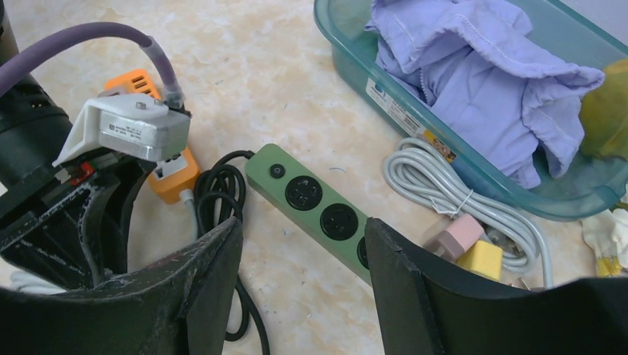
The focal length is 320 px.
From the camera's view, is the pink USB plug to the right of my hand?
yes
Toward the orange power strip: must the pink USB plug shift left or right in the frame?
left
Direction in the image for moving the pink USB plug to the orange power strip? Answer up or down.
up
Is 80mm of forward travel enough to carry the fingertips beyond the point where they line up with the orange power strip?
no
